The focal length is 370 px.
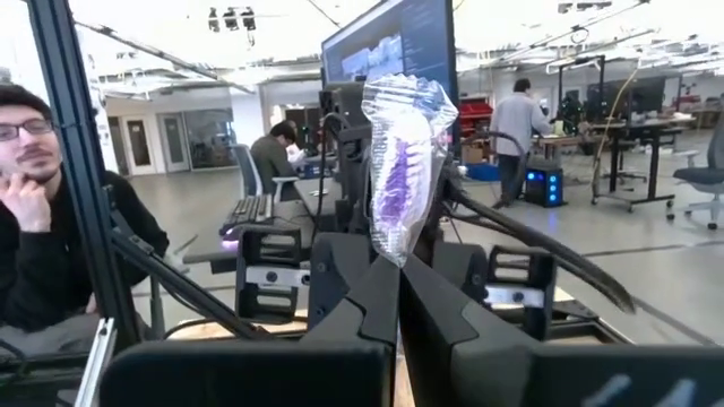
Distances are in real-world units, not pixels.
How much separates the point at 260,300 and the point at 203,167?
5322 mm

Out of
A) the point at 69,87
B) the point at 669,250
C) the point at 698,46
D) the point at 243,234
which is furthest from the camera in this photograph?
the point at 698,46

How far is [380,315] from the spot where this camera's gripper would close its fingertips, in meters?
0.043

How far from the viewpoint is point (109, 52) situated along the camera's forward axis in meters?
4.640

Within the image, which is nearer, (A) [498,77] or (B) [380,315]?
(B) [380,315]

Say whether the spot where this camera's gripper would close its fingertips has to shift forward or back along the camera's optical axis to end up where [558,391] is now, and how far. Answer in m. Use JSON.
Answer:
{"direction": "back", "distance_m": 0.073}

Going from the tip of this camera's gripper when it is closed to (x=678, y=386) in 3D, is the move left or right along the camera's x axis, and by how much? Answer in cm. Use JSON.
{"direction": "right", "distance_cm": 2.1}

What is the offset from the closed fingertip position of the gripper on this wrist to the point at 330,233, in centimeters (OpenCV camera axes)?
(-2.7, -0.3, 8.9)

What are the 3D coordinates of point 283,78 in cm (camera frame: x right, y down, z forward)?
(-105.4, -168.7, 490.5)

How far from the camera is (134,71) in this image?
476.0 centimetres

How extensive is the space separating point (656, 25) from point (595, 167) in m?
2.041

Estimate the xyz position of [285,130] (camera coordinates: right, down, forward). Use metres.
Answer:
(-0.731, -0.708, 3.512)

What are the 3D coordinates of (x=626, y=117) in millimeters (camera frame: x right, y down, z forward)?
(3012, -1000, 4152)

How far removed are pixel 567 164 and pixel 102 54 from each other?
20.762 ft

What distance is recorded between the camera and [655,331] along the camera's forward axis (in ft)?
6.607

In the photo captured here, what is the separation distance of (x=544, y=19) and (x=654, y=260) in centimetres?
358.3

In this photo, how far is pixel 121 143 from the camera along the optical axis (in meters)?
4.906

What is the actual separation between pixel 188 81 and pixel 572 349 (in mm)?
5576

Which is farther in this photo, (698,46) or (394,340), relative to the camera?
(698,46)

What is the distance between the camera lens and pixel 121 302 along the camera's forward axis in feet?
1.707

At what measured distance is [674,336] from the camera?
1.967 m

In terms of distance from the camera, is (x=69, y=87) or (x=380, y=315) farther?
(x=69, y=87)

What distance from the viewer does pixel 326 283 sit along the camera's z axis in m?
0.196

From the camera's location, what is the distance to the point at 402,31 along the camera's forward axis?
92.6 cm

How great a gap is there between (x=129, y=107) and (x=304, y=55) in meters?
2.432

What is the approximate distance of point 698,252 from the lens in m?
2.986

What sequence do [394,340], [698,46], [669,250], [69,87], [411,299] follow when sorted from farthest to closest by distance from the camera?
1. [698,46]
2. [669,250]
3. [69,87]
4. [411,299]
5. [394,340]
